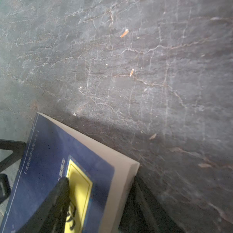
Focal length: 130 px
By how much, and which way, is the label located at <78, 177> off to the side of the gripper (meters)? Reply in plain English.
Answer:
0.015 m left to line up with the label located at <78, 177>.
Tell me the distance from the viewpoint to the label located at <78, 177>. Answer in meters. Reply in plain English.
Answer:
Close to 0.093 m.
What is the vertical displacement of the label located at <78, 177> from the gripper axis in the gripper's own frame (meters)? Reply in plain English.
Answer:
I'd say 0.007 m up.
